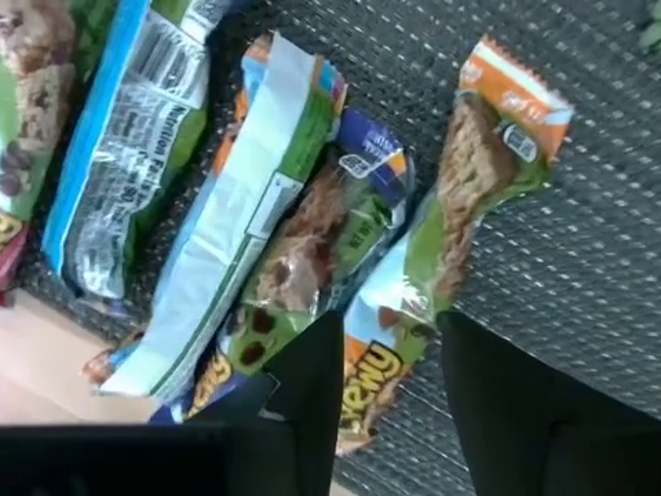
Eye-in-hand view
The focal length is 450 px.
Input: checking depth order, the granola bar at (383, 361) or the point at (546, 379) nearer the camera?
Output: The point at (546, 379)
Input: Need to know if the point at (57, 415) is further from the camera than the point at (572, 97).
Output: Yes
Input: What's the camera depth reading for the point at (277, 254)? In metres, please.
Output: Approximately 0.134 meters
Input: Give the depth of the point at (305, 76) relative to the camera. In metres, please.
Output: Approximately 0.125 meters
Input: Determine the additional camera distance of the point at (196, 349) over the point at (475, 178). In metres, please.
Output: Approximately 0.022 meters
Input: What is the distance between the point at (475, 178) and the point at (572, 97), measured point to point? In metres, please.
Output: Approximately 0.047 meters
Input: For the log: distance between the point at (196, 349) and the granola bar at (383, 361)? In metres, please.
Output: Approximately 0.058 meters
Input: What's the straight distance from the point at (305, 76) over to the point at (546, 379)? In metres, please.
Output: Approximately 0.098 meters
